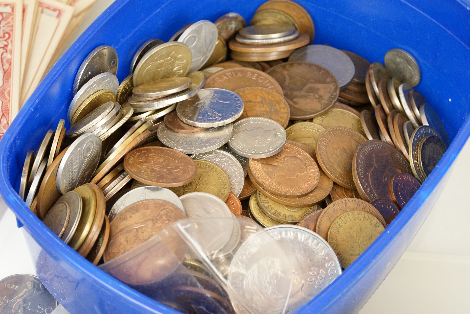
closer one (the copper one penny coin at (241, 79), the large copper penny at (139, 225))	The large copper penny
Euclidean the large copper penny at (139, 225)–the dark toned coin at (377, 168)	10 cm
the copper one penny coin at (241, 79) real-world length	3 cm
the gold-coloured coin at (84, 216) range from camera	19 cm
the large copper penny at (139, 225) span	3 cm
